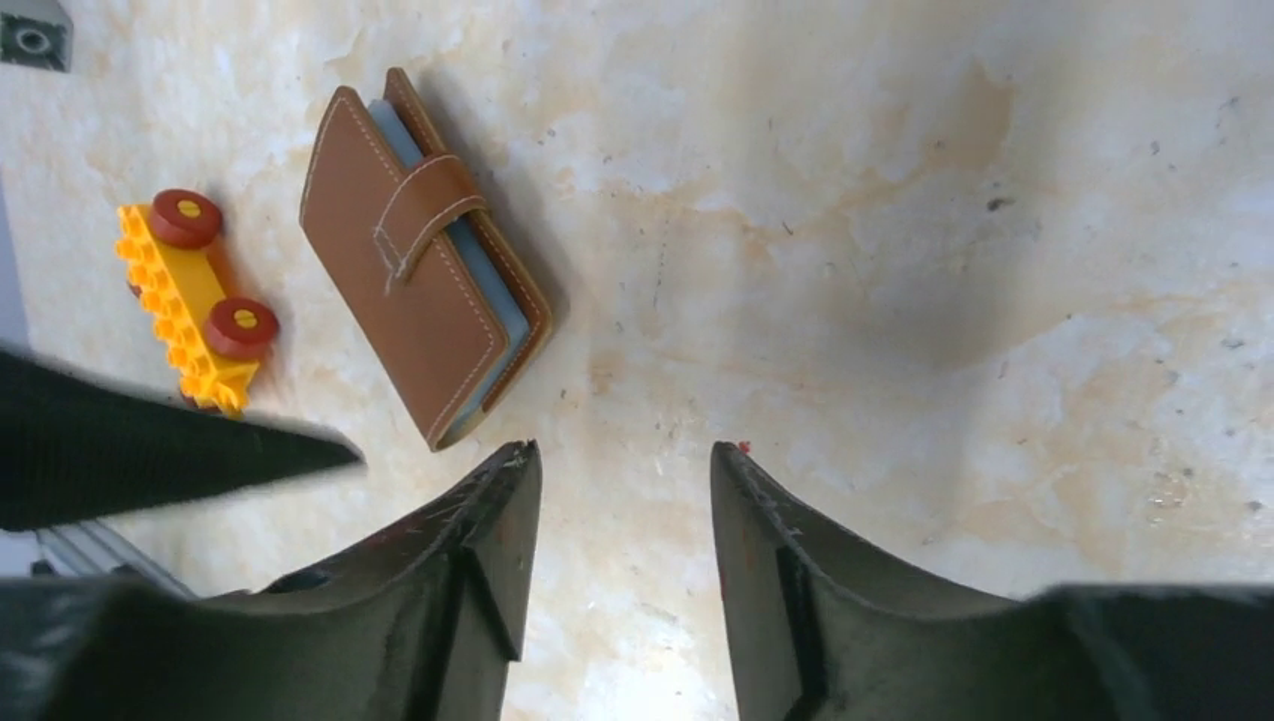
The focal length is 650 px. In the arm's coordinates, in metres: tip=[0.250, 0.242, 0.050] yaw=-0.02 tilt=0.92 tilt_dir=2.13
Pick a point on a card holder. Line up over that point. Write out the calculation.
Card holder: pixel (386, 211)
Going straight down, the gripper lands at: (701, 424)
Gap right in the image ≈ -0.092 m
Gap up in the image ≈ 0.059 m
Image right, in the arm's axes = (cos(yaw), sin(yaw)) = (cos(-0.02), sin(-0.02)) = (1.000, -0.020)
Image up, in the arm's axes = (-sin(yaw), cos(yaw)) = (0.020, 1.000)
Move = gap right * image right + gap up * image up = -0.092 * (1.000, -0.020) + 0.059 * (0.020, 1.000) = (-0.091, 0.061) m
Target = tip + move = (0.250, 0.242) + (-0.091, 0.061) = (0.159, 0.303) m
Distance to move = sqrt((-0.091)^2 + 0.061^2) = 0.110 m
Lined up to begin with (within 0.02 m)? 0.110 >= 0.02, so no
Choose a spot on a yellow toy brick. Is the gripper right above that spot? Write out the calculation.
Yellow toy brick: pixel (214, 326)
Going straight down, the gripper lands at: (701, 424)
Gap right in the image ≈ -0.223 m
Gap up in the image ≈ 0.018 m
Image right, in the arm's axes = (cos(yaw), sin(yaw)) = (cos(-0.02), sin(-0.02)) = (1.000, -0.020)
Image up, in the arm's axes = (-sin(yaw), cos(yaw)) = (0.020, 1.000)
Move = gap right * image right + gap up * image up = -0.223 * (1.000, -0.020) + 0.018 * (0.020, 1.000) = (-0.223, 0.022) m
Target = tip + move = (0.250, 0.242) + (-0.223, 0.022) = (0.027, 0.264) m
Distance to move = sqrt((-0.223)^2 + 0.022^2) = 0.224 m
Lined up (within 0.02 m)? 0.224 >= 0.02, so no
